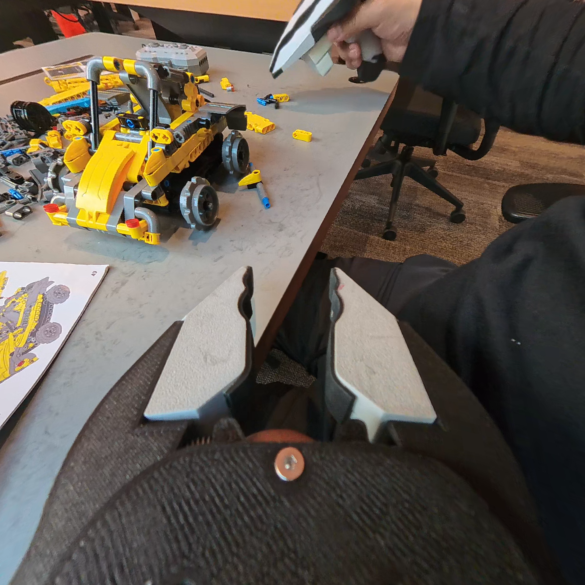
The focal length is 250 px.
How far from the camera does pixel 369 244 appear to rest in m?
1.15

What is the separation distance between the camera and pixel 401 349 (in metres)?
0.08

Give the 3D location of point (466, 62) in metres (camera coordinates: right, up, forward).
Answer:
(0.213, 0.283, 0.301)

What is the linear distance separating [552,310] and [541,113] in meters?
0.33

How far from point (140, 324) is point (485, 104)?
0.47m

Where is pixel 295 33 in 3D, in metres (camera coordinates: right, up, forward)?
(0.003, 0.329, 0.312)

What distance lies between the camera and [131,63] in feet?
0.54

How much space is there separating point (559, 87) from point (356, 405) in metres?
0.43

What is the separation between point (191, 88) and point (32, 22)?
2541mm

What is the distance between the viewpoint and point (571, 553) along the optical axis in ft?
0.31

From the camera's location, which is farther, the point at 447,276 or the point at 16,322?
the point at 447,276

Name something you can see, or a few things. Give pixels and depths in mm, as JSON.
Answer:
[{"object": "office chair", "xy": [430, 127], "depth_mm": 876}, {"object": "instruction booklet", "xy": [41, 323], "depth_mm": 155}]

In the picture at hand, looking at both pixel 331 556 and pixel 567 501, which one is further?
pixel 567 501

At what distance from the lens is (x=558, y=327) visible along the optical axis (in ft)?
0.38

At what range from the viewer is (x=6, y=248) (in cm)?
19.2

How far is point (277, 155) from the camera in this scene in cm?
28.0

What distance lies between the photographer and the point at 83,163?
0.18m

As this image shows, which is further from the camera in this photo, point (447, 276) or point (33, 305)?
point (447, 276)
